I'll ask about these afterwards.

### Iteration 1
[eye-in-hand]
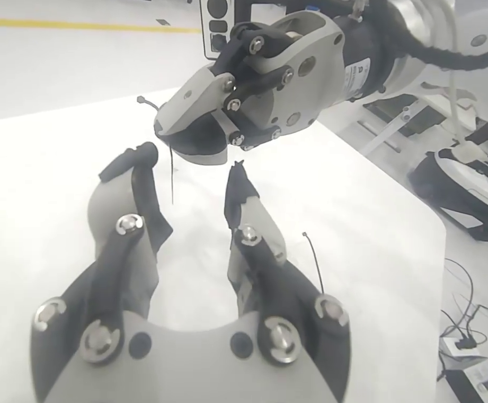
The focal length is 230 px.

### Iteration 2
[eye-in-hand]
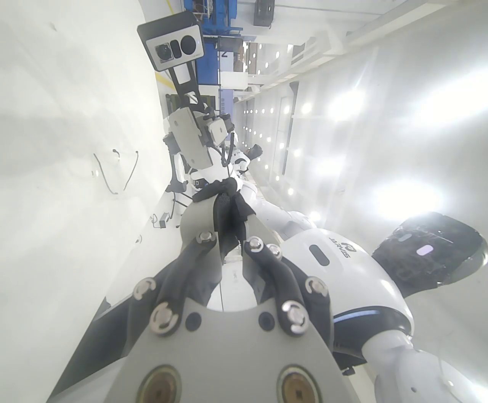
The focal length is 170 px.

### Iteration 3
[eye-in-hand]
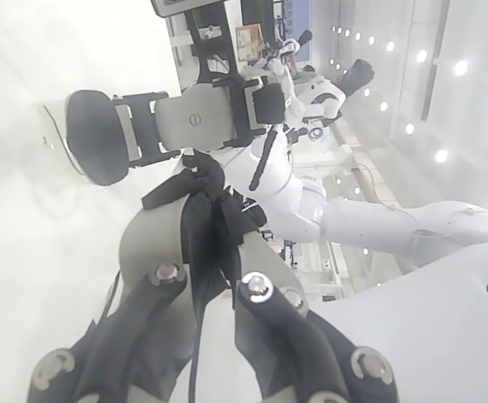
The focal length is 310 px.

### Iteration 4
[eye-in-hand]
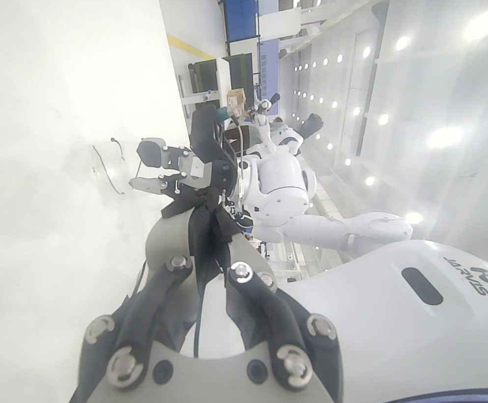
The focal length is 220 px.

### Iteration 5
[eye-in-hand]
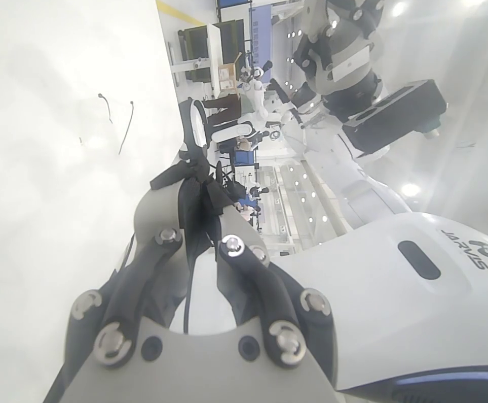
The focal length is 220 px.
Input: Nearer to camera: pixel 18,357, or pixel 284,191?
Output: Pixel 18,357.
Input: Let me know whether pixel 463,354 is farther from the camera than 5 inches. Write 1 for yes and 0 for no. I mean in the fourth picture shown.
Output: 1
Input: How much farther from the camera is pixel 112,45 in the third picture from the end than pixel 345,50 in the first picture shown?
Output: 12.2 inches.
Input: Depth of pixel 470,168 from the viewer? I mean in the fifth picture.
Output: About 146.9 inches.
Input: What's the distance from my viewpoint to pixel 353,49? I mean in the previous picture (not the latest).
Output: About 208.9 inches.
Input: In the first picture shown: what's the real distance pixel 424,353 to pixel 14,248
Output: About 19.7 inches.
